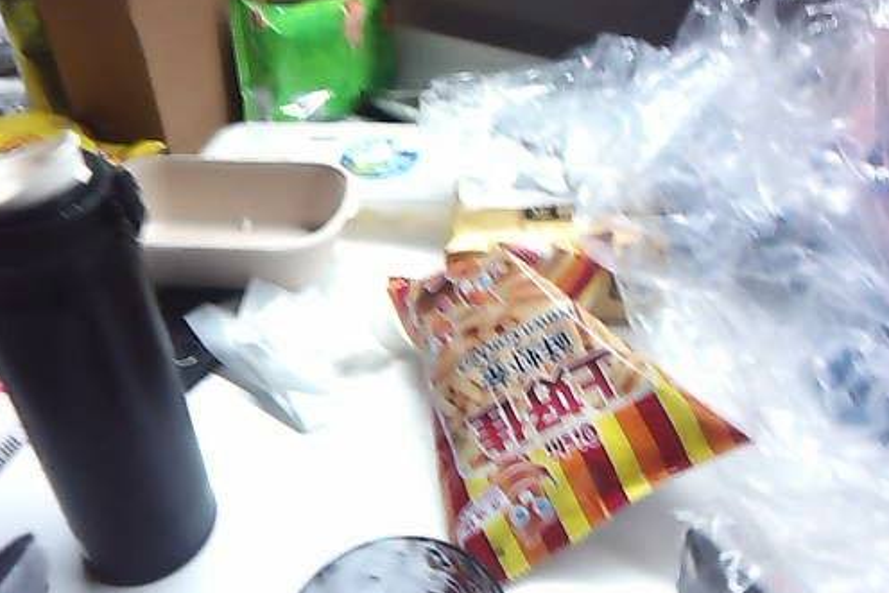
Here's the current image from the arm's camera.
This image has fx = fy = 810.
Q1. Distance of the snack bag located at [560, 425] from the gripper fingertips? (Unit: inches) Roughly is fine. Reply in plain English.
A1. 12 inches.

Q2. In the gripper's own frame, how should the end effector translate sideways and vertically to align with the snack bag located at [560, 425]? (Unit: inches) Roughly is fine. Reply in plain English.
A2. It's 2 inches right and 8 inches down in the gripper's frame.

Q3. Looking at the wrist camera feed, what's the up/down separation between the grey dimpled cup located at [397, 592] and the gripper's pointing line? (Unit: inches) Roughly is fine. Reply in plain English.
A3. Nudge it 8 inches down.

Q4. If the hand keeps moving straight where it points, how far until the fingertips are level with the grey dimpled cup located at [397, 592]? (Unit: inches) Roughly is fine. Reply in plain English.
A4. Around 5 inches forward.

